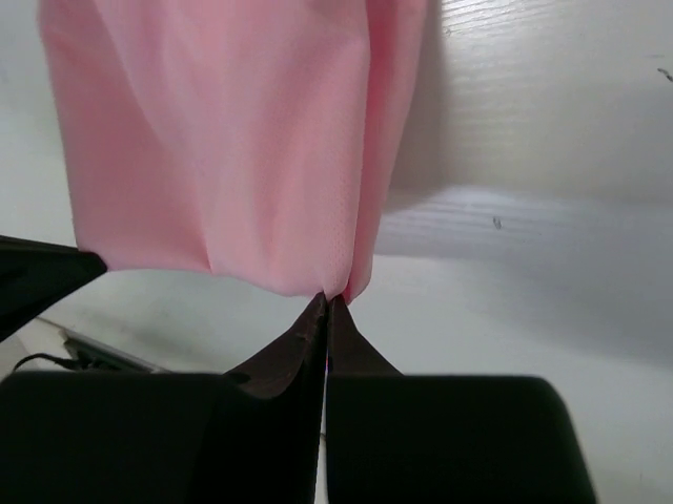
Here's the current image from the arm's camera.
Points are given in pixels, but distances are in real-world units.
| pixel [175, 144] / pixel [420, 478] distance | 218mm |
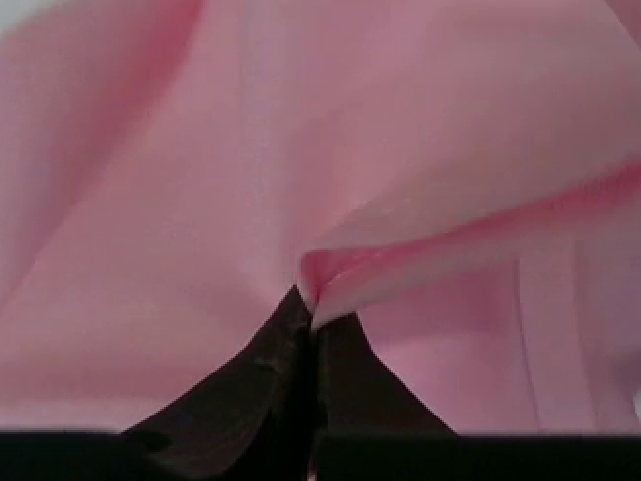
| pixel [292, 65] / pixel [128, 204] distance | 62mm |
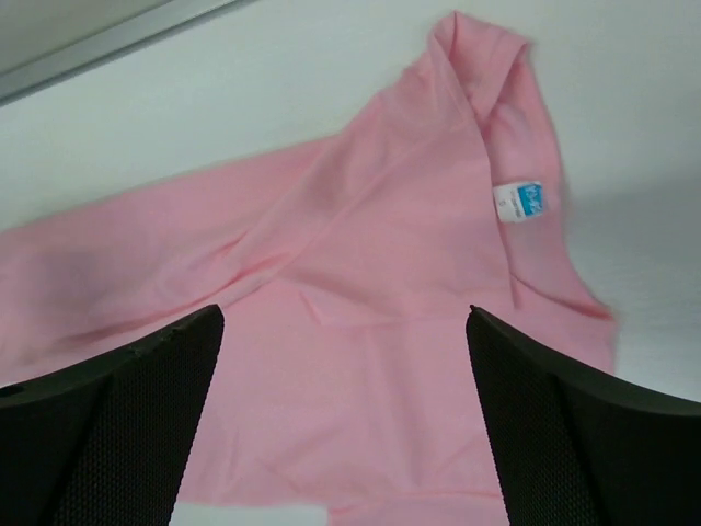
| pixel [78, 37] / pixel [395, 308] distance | 373mm |
